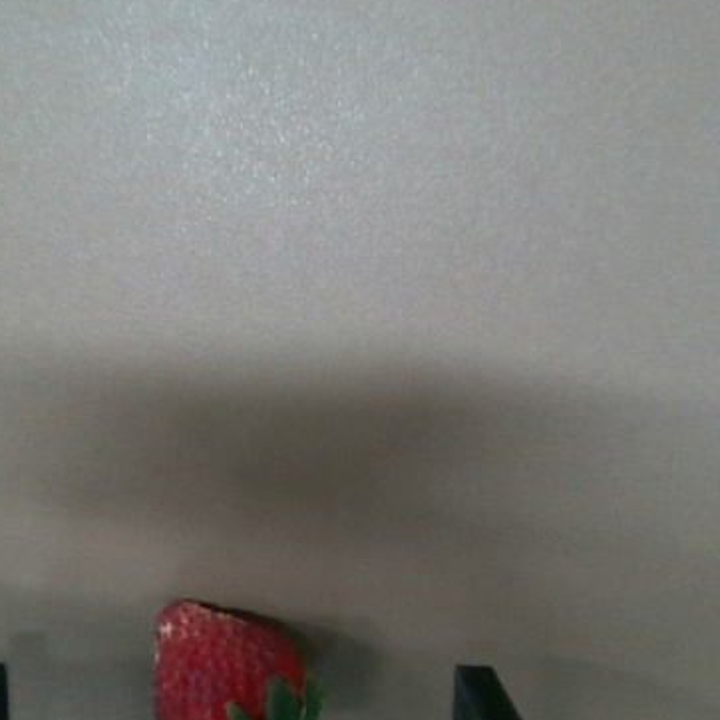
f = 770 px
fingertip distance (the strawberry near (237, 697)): 0.023 m.
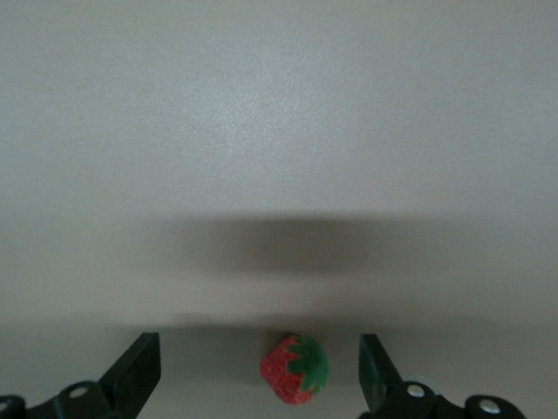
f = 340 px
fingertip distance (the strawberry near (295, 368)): 0.024 m.
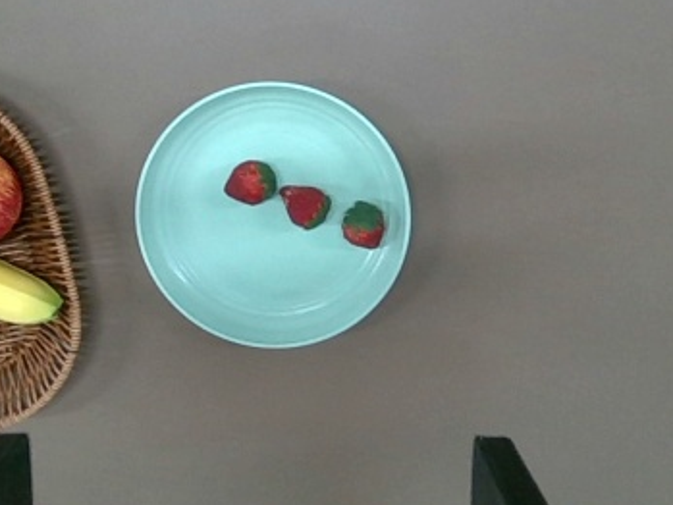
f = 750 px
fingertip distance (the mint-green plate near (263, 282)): 0.403 m.
